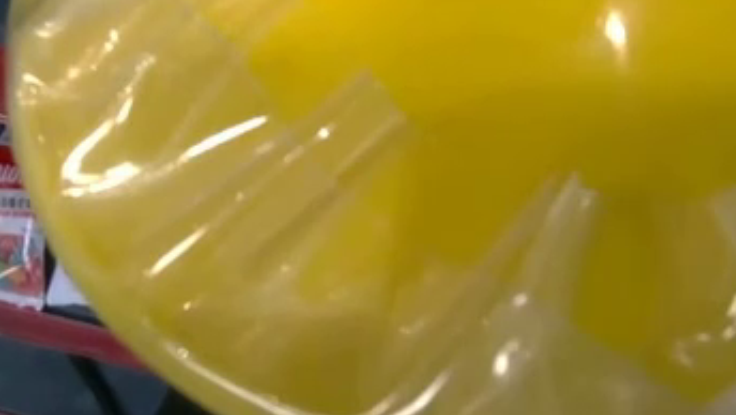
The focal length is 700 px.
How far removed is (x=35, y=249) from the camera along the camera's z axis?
0.733m

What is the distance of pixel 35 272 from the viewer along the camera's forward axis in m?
0.726

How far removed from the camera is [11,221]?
733 mm

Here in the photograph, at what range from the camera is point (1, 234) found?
2.405 ft

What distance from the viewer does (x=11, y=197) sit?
74.3 centimetres
